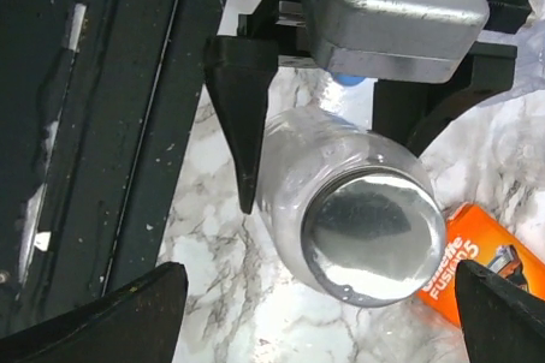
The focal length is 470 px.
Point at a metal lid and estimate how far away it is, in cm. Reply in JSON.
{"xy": [373, 227], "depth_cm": 17.2}
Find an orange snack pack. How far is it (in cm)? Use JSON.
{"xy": [477, 237], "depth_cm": 43.9}
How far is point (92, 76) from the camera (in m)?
0.38
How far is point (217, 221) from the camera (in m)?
0.41
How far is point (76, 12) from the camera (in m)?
0.36
